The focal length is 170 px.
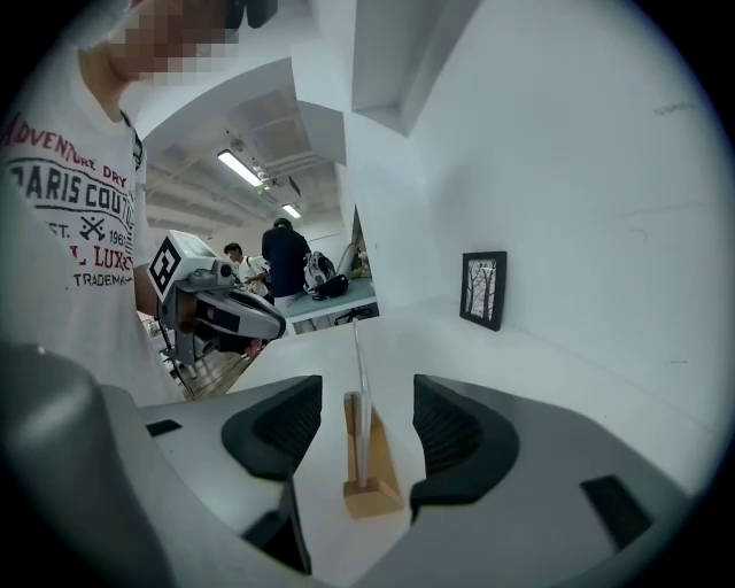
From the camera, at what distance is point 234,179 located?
263.7cm

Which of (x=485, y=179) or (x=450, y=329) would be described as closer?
(x=485, y=179)

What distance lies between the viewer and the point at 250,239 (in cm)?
416.7

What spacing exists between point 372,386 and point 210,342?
243 mm

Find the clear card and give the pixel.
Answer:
(360, 378)

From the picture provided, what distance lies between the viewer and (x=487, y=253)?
0.304 m

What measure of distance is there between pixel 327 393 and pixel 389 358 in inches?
5.09

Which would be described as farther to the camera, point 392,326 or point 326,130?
point 326,130

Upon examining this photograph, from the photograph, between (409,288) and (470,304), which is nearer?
(470,304)

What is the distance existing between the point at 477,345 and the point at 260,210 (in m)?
5.155

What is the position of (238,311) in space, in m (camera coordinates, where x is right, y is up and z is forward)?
(-0.134, -0.023, 0.159)

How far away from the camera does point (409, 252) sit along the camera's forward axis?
1.736 feet

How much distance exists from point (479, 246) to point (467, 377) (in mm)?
271

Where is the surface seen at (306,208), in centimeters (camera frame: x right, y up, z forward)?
(-165.9, 228.7, 445.3)

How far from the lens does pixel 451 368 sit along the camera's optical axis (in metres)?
0.246

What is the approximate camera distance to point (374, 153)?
1.555ft

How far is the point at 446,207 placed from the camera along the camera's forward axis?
413 mm

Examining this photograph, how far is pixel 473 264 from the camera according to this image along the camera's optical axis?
345mm
